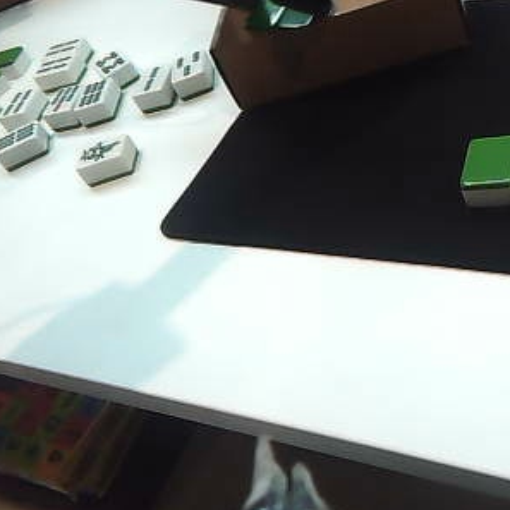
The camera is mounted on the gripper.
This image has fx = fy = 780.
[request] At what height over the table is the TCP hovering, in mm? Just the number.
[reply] 266
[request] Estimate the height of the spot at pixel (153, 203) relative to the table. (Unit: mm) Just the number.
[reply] 0
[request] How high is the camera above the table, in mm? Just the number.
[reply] 349
